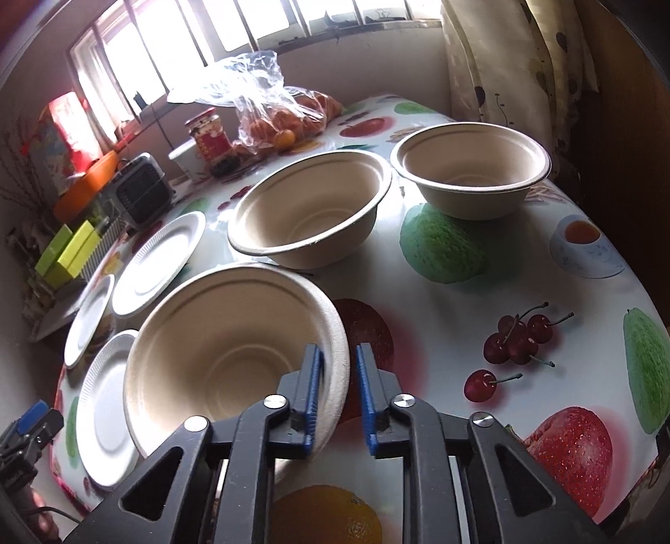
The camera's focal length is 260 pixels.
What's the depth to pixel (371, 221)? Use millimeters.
It's roughly 165 millimeters from the lens.
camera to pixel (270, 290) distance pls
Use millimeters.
The camera is 149 millimeters from pixel (270, 290).
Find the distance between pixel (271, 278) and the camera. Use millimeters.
147 millimeters, roughly.
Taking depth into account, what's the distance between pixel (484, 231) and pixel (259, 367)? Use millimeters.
Roughly 189 millimeters in a straight line.
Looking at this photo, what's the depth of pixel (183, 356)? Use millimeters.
Looks like 148 millimeters.
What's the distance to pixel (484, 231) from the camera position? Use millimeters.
It's 175 millimeters away.
